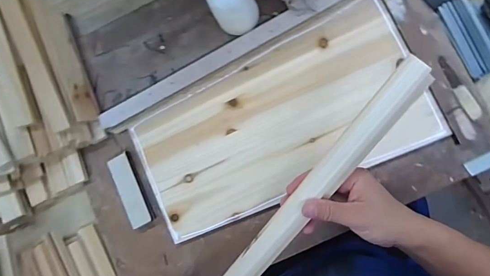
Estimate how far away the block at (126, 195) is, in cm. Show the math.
Edges: (115, 156), (143, 226)
Actual span: about 11.4 cm
Span in the image = sqrt((143 - 115)^2 + (226 - 156)^2) = 75 px
Focal length: about 340 px
Depth = focal length * actual span / span in the image = 340 * 11.4 / 75 = 51.7 cm
